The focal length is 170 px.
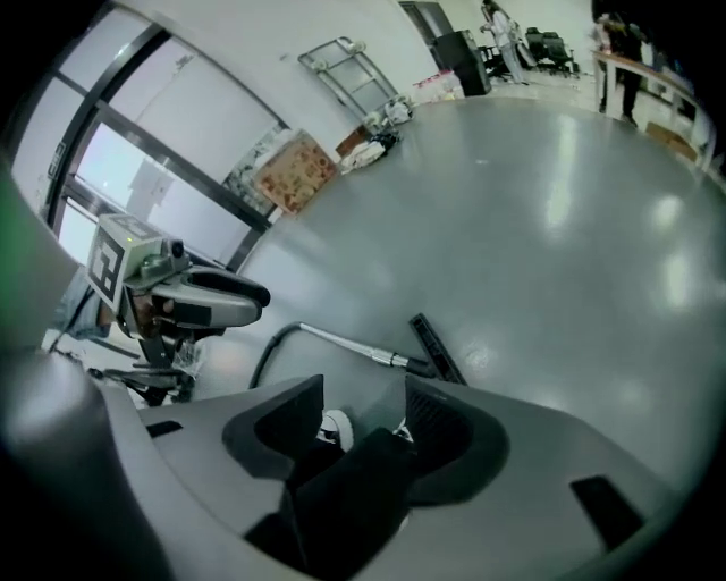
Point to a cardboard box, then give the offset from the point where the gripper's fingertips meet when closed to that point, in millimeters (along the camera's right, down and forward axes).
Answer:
(297, 171), offset (-536, -1073, 1089)

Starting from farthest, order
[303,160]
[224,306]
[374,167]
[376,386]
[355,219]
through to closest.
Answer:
[303,160] → [374,167] → [355,219] → [376,386] → [224,306]

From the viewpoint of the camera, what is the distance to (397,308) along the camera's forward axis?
51.4 centimetres

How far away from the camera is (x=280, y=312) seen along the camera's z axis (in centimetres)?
84.7

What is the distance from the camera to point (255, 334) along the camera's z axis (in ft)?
2.96

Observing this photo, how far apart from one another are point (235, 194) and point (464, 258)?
1.98m

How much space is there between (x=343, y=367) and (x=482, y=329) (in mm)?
415

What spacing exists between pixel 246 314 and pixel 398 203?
2.555 feet

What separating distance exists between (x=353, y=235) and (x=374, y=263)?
0.25 meters

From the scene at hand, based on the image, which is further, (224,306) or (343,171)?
(343,171)

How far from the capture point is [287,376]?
2.076 feet

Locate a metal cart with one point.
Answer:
[351, 67]

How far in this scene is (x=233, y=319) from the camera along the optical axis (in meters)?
0.13

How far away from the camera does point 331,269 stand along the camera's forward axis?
2.507 feet

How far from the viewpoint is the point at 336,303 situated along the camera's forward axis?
25.88 inches

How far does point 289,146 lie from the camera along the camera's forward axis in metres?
1.05

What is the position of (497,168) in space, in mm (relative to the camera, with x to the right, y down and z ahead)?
(563, -531, 514)

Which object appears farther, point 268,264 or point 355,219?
point 268,264

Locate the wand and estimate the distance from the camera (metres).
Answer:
(339,340), 0.561 metres

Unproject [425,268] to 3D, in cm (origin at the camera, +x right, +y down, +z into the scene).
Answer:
(19.7, -8.3, 51.8)
